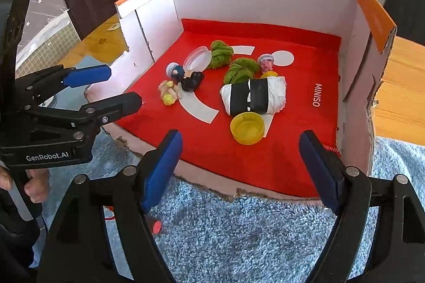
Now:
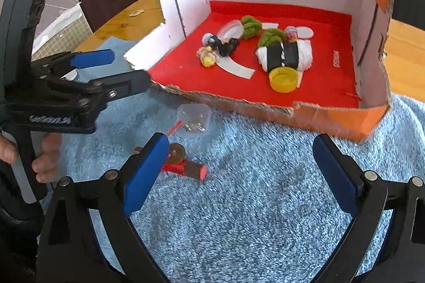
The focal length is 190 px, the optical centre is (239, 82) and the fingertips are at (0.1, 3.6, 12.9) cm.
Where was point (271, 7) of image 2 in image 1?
[248, 26]
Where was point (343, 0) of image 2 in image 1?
[331, 18]
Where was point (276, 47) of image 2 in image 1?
[242, 86]
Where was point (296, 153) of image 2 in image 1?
[254, 217]
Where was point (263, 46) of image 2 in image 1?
[228, 82]
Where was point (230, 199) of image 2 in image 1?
[183, 255]
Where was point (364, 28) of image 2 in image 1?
[354, 57]
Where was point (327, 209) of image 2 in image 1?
[282, 274]
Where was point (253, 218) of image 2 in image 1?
[205, 274]
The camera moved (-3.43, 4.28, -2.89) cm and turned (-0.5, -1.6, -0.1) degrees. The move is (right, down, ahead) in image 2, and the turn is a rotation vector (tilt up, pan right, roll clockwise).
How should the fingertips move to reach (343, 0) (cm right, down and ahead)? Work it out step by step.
Match in image 1: (331, 18)
Lens distortion: too large to triangulate
Depth ≈ 23.9 cm
Right of the camera ≈ 15.9 cm
Down from the camera ≈ -12.7 cm
Offset = (right, down, depth) − fingertips = (15.9, -12.7, 23.9) − (0.1, 3.6, 12.9) = (15.8, -16.3, 11.0) cm
If I closed now, would that point be between the fingertips? no
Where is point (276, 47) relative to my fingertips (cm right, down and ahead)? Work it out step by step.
Match in image 1: (242, 86)
Lens distortion: small
With the camera's turn undone = (242, 86) rotated by (0.5, 1.6, 0.1) degrees = (247, 84)
Shift in y = 84 − 47 = 37 px
Pixels from centre = 84 − 82 = 2 px
Depth = (focal length × move down − pixels from centre × move ahead) / shift = (190 × 4.28 − 2 × (-2.89)) / 37 = (813.2 − (-5.78)) / 37 = 818.98 / 37 = 22.1 cm
Right of the camera ≈ 4.4 cm
Down from the camera ≈ -4.2 cm
Offset = (right, down, depth) − fingertips = (4.4, -4.2, 22.1) − (0.1, 3.6, 12.9) = (4.3, -7.8, 9.2) cm
If I closed now, would that point be between the fingertips? no
